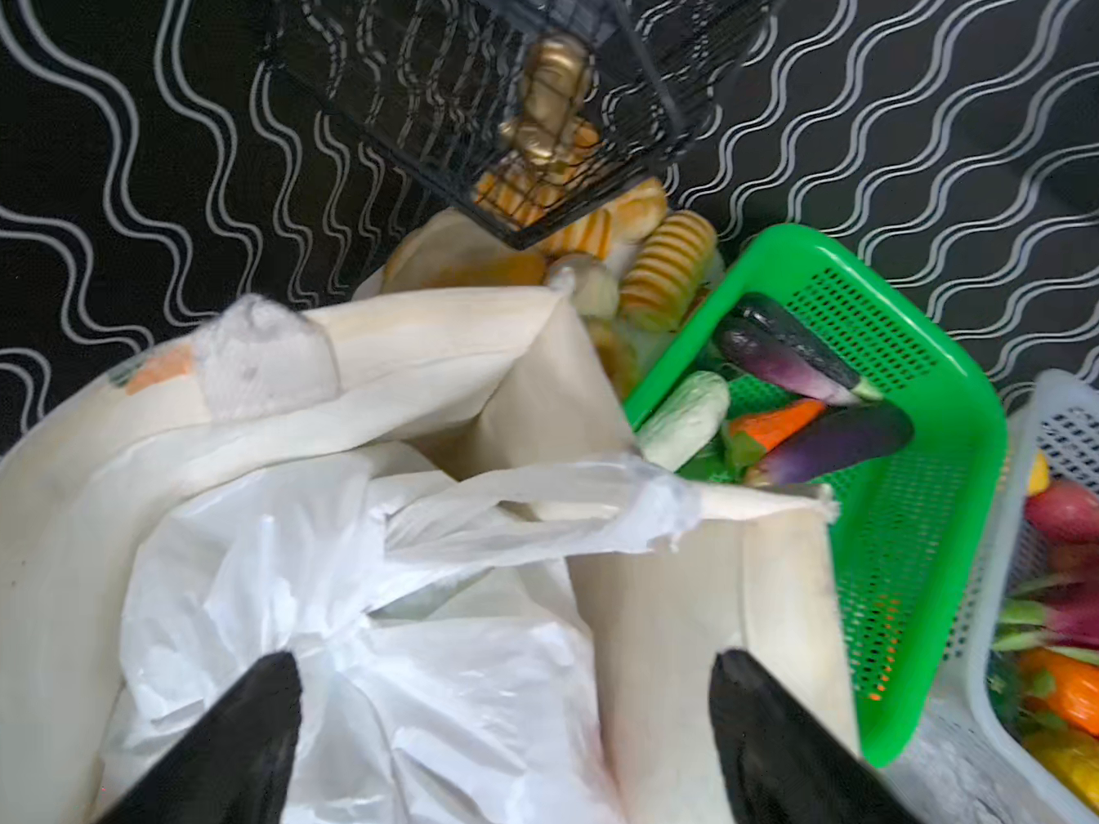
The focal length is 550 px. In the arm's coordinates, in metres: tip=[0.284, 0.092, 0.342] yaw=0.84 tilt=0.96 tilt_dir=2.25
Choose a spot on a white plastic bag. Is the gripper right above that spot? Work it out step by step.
White plastic bag: pixel (450, 782)
Where the gripper would land: (435, 681)
Gap right in the picture ≈ 0.008 m
Gap up in the picture ≈ -0.029 m
Picture right, in the arm's axes = (cos(yaw), sin(yaw)) = (cos(0.84), sin(0.84)) = (0.667, 0.745)
Picture up, in the arm's axes = (-sin(yaw), cos(yaw)) = (-0.745, 0.667)
Move = gap right * picture right + gap up * picture up = 0.008 * (0.667, 0.745) + (-0.029) * (-0.745, 0.667) = (0.027, -0.013) m
Target = tip + move = (0.284, 0.092) + (0.027, -0.013) = (0.311, 0.079) m
Length of the move = sqrt(0.027^2 + (-0.013)^2) = 0.030 m
Lined up (within 0.02 m)? 0.030 >= 0.02, so no
